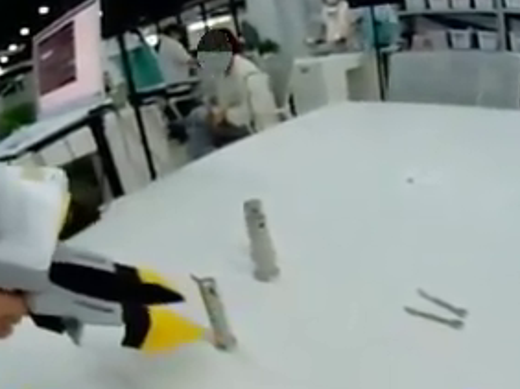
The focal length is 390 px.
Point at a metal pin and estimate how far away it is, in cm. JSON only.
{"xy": [264, 257], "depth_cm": 37.9}
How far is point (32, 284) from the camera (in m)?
0.207
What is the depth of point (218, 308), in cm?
29.1
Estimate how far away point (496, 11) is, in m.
3.598
